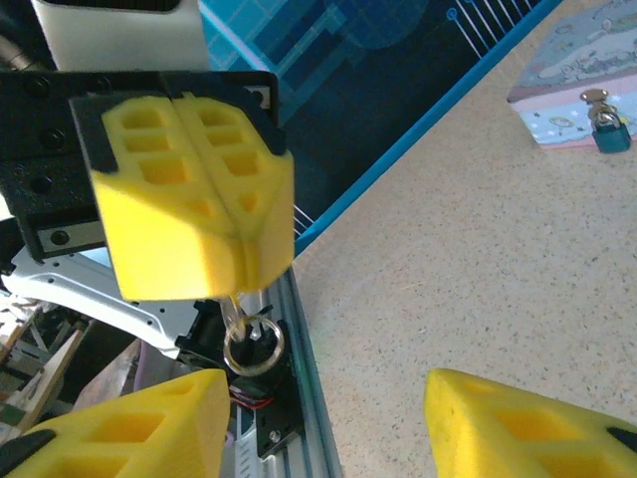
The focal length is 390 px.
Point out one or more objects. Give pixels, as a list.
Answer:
- key (234, 311)

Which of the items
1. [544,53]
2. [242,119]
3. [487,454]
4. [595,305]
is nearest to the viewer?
[487,454]

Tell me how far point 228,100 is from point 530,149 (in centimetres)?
43.9

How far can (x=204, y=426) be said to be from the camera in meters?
0.08

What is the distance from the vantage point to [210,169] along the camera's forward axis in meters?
0.10

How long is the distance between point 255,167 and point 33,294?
16.59 inches

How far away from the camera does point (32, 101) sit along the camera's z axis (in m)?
0.11

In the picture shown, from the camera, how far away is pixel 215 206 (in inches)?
3.42

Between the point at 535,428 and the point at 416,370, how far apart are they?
0.33 metres

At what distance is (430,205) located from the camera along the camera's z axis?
0.53 meters

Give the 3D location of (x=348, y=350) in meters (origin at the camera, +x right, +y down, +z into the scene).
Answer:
(0.035, 0.130, 0.473)

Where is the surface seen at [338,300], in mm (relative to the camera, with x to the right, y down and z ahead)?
(27, 80, 549)

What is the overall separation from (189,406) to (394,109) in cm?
72.5

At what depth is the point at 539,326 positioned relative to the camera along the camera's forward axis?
322 millimetres

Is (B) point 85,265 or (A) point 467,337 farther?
(B) point 85,265

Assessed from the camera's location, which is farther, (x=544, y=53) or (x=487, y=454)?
(x=544, y=53)

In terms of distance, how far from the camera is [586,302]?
307 mm

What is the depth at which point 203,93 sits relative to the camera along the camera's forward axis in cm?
12.2
